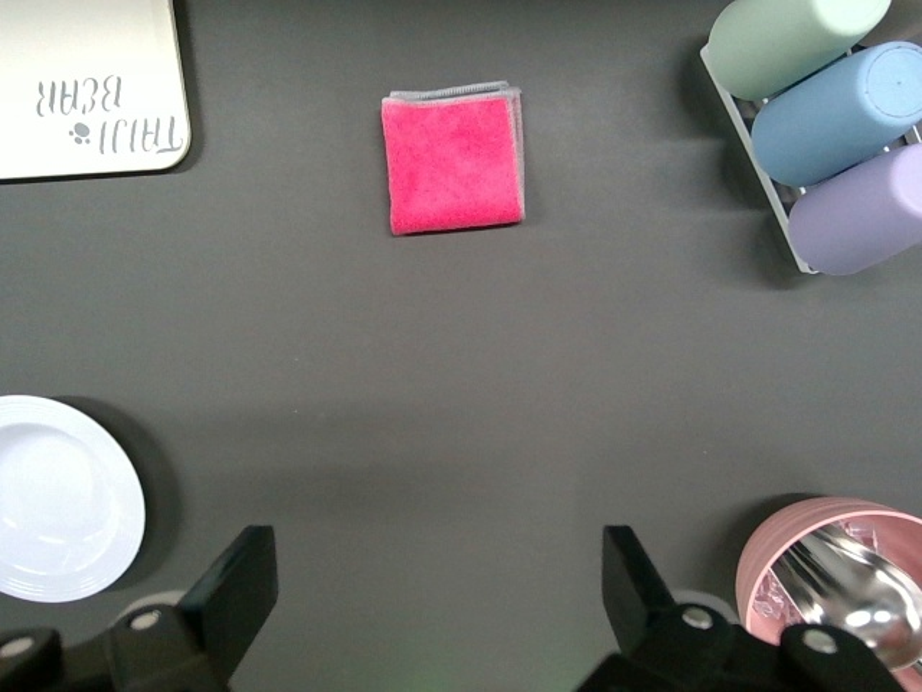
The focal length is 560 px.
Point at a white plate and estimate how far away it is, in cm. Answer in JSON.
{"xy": [72, 498], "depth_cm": 57.3}
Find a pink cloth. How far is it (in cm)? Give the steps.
Location: (453, 140)
Opposite edges: (449, 90), (461, 228)
Size in pixels = √((461 - 449)² + (228 - 90)²) = 139 px
Real size ≈ 12.1 cm
Depth = focal length × real size / size in pixels = 560 × 12.1 / 139 = 48.7 cm
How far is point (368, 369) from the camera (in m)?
0.55
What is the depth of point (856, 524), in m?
0.52
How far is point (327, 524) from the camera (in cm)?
57.8
